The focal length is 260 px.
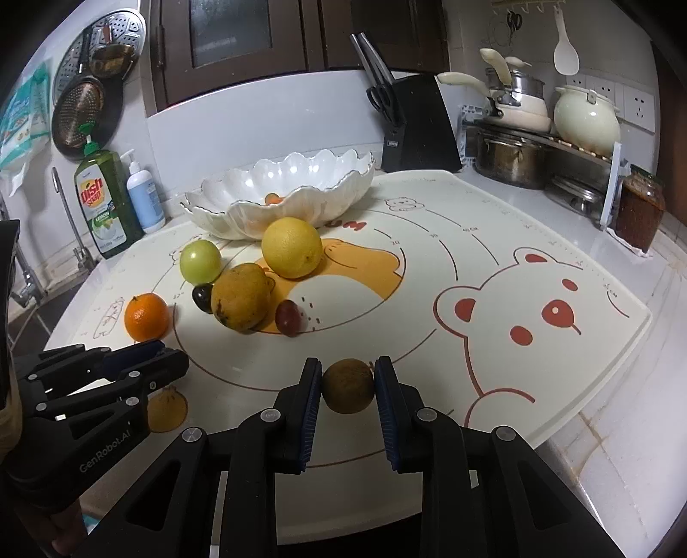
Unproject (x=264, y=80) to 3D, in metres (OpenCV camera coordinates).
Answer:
(-0.169, -0.439, 0.390)

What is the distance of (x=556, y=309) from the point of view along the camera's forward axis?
0.18 metres

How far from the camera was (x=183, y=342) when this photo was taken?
191 mm

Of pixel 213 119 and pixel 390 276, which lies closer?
pixel 390 276

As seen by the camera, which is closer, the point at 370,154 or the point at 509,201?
the point at 370,154

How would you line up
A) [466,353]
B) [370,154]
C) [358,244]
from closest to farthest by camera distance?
1. [466,353]
2. [358,244]
3. [370,154]

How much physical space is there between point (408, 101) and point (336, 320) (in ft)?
1.48

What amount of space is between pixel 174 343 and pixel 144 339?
3.0 centimetres

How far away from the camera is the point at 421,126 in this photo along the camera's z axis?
0.43 metres

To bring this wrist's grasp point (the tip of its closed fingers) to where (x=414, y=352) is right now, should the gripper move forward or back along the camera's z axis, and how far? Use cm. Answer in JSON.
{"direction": "forward", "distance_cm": 3.8}

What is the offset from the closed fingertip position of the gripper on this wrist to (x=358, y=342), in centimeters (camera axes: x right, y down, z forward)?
(0.7, -0.4, 4.9)

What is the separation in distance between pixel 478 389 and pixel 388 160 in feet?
1.66

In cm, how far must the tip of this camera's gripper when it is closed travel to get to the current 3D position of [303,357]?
5.3

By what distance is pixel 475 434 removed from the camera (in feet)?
0.22

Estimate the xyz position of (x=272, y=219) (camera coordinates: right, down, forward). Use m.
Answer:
(-0.076, -0.078, 0.256)

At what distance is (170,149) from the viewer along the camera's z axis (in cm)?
40.7

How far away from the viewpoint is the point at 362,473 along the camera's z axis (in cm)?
11.0

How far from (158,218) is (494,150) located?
2.394 ft

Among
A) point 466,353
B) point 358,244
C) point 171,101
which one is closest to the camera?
point 466,353

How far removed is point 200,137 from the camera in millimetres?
419

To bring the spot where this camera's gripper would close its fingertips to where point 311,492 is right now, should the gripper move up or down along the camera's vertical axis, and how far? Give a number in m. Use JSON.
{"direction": "down", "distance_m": 0.060}

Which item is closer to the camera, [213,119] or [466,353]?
[466,353]

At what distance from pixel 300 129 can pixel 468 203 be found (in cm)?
37.7

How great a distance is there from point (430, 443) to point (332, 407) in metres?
0.06

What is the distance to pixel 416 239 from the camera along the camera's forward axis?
28.4 cm

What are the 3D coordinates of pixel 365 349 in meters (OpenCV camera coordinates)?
(0.012, 0.036, 0.174)

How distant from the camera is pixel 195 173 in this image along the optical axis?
46.0 centimetres
